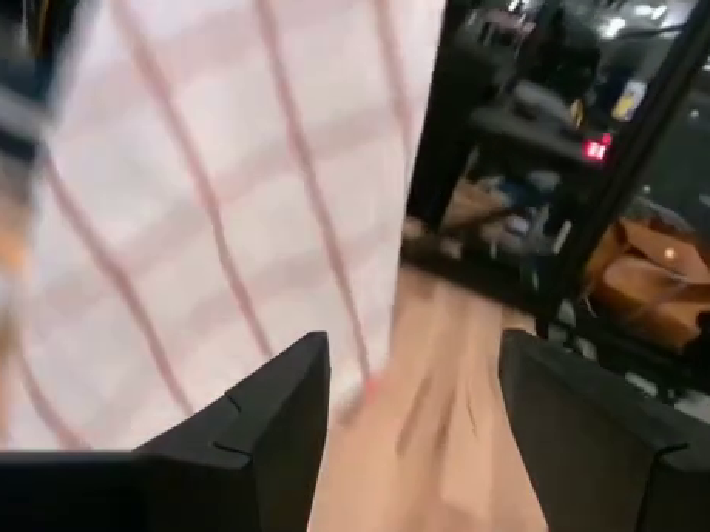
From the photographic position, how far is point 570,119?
3.664 feet

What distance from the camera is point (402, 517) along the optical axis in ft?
1.269

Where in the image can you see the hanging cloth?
(216,216)

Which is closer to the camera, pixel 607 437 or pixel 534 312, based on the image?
pixel 607 437

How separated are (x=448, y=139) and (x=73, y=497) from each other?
107.7 centimetres

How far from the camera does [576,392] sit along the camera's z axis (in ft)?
0.240

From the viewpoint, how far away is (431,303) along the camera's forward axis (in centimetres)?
70.0

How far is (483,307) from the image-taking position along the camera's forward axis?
0.740 m

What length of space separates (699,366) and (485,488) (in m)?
0.464

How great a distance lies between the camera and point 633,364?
0.718 metres

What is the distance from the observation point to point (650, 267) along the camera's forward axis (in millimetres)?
1210

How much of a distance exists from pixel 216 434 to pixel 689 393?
32.25 inches

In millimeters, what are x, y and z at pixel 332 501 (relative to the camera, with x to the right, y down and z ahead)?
(-17, 181, 381)

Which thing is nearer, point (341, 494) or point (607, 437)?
point (607, 437)

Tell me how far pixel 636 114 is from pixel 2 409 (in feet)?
2.376

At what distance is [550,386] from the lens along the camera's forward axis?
81mm

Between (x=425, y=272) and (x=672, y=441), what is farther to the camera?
(x=425, y=272)

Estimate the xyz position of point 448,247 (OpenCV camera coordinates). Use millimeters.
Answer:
(152, -30, 813)
